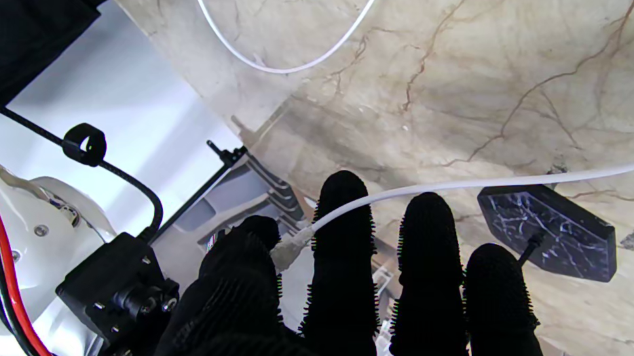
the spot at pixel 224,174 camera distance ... 1.018 metres
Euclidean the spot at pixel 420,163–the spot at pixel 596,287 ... 0.167 metres
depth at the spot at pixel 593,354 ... 0.363 metres
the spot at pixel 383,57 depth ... 0.250 metres
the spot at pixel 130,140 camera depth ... 1.490 metres
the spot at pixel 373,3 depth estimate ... 0.219 metres
